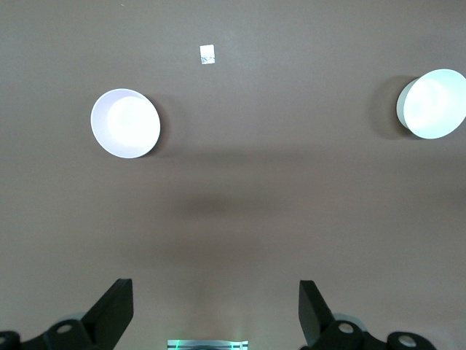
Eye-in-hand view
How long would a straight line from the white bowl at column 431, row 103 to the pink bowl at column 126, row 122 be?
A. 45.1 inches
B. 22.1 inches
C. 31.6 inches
B. 22.1 inches
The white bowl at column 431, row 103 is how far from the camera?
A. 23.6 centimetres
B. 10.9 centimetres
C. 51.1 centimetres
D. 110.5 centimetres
C. 51.1 centimetres
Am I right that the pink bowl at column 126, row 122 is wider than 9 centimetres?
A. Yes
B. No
A. Yes
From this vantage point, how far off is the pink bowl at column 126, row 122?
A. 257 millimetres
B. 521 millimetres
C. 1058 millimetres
B. 521 millimetres
